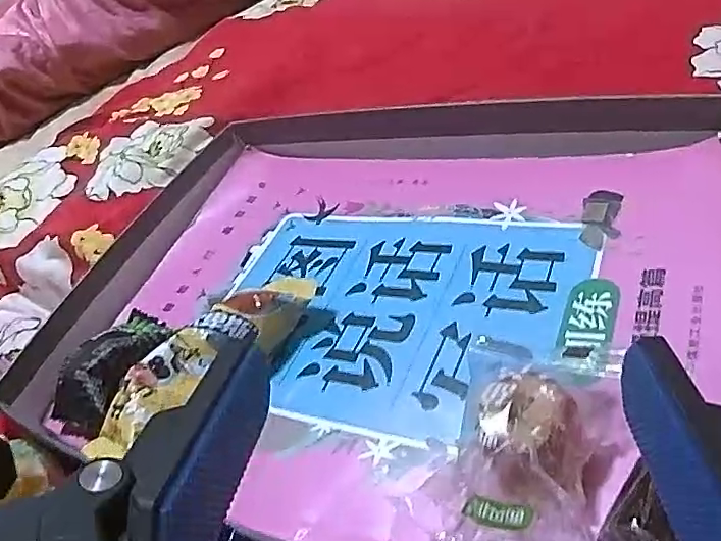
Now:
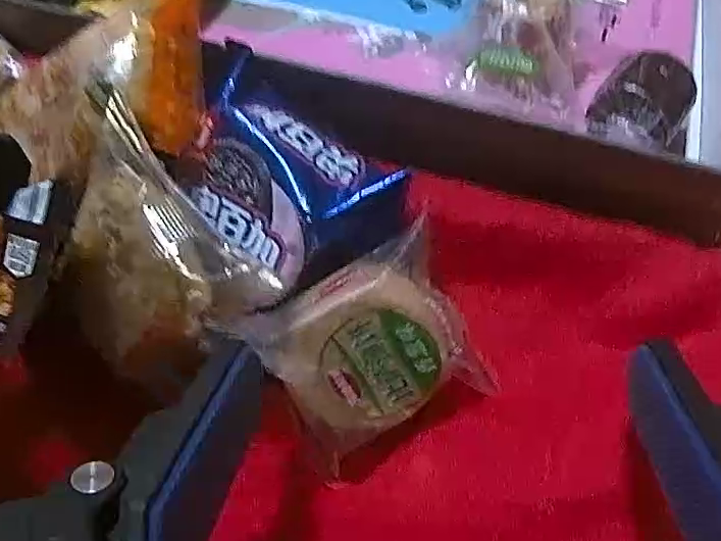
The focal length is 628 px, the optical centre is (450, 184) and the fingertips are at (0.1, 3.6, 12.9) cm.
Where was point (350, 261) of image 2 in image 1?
out of view
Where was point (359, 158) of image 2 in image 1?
out of view
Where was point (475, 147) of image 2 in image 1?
out of view
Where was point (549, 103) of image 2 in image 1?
out of view
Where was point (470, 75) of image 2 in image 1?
[465, 523]
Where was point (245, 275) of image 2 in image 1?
out of view
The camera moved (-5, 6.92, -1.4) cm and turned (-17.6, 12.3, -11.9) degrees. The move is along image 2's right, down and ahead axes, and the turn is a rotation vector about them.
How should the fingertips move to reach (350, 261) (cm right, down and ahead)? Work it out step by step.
Match in image 1: out of view, so can't triangulate
Depth ≈ 14.2 cm
Right of the camera = (x − centre x) × depth / focal length = (350 − 450) × 14.2 / 628 = -2.3 cm
Down from the camera = (y − centre y) × depth / focal length = (261 − 184) × 14.2 / 628 = 1.7 cm
Offset = (right, down, depth) − fingertips = (-2.3, 1.7, 14.2) − (0.1, 3.6, 12.9) = (-2.4, -1.9, 1.3) cm
Between the fingers? no
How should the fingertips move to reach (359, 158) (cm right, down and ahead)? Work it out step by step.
Match in image 1: out of view, so can't triangulate
Depth ≈ 15.9 cm
Right of the camera = (x − centre x) × depth / focal length = (359 − 450) × 15.9 / 628 = -2.3 cm
Down from the camera = (y − centre y) × depth / focal length = (158 − 184) × 15.9 / 628 = -0.7 cm
Offset = (right, down, depth) − fingertips = (-2.3, -0.7, 15.9) − (0.1, 3.6, 12.9) = (-2.4, -4.3, 3.0) cm
Between the fingers? no
